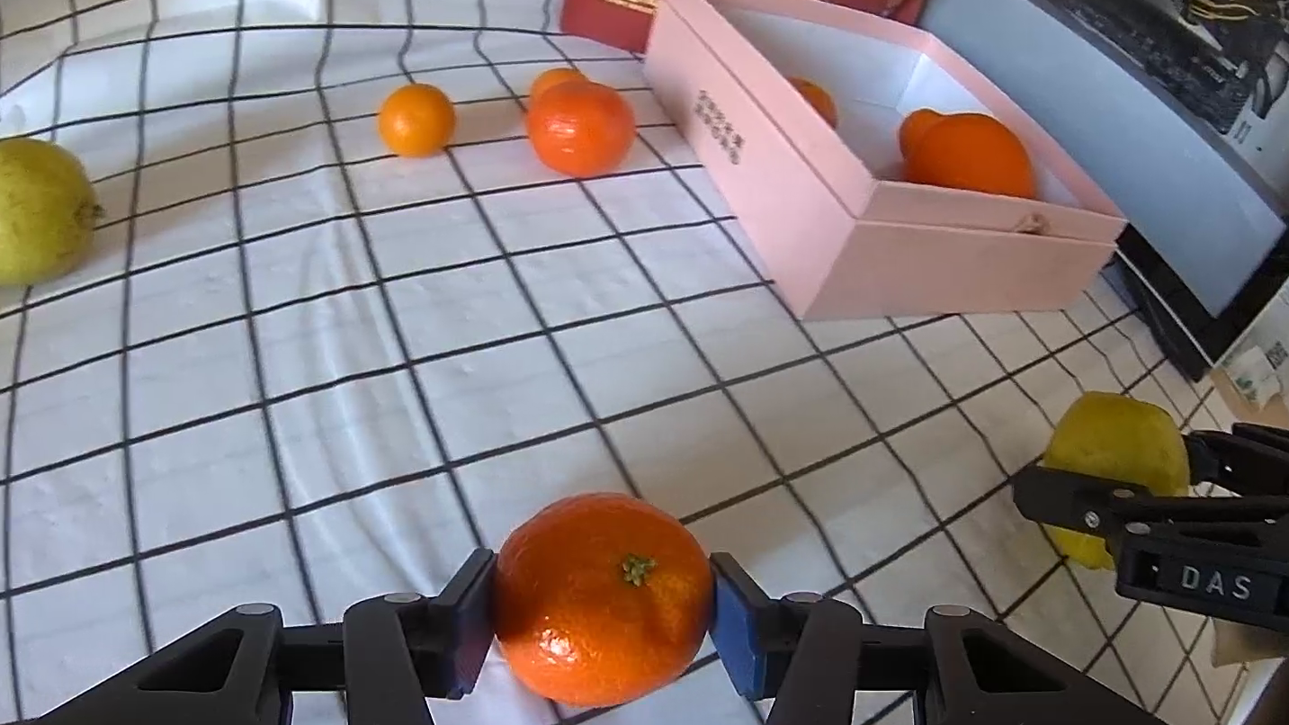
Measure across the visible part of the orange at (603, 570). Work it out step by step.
Actual size ~ 4.3 cm
Endpoints: (603, 493), (603, 705)
Size in pixels = 705 - 493 = 212 px
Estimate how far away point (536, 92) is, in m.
0.288
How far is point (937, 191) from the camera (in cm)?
20.9
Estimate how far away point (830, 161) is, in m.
0.217
